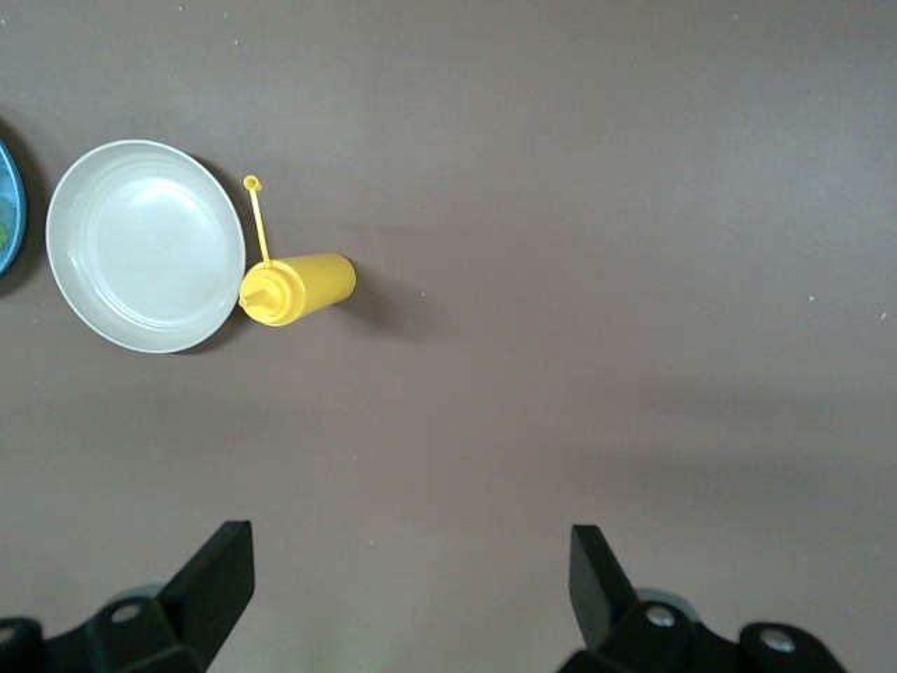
[request] gripper-frame offset to the yellow plastic squeeze bottle? [inches] Roughly is fine.
[reply] 4 inches to the left; 3 inches up; 9 inches forward.
